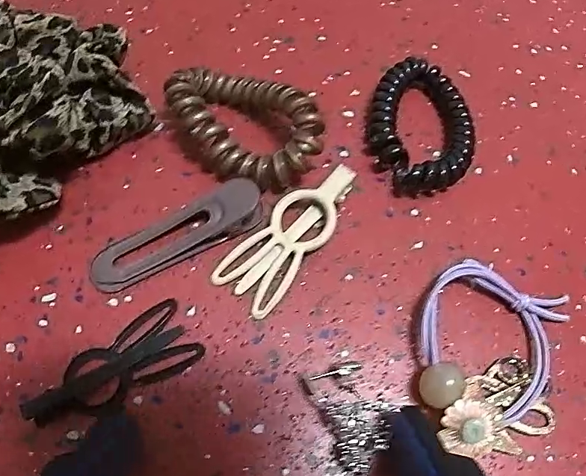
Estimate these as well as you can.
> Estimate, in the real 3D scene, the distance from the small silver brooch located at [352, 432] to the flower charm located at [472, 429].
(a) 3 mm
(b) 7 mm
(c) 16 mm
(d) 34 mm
(d)
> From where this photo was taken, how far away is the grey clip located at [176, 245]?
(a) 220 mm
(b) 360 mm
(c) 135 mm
(c)
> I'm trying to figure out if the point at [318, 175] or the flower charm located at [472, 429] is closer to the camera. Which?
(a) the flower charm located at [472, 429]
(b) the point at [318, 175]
(a)
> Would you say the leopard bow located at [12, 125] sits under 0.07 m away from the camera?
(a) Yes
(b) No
(b)
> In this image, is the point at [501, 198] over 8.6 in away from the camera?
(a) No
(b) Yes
(a)
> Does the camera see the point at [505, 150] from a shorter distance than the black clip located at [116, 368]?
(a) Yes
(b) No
(b)
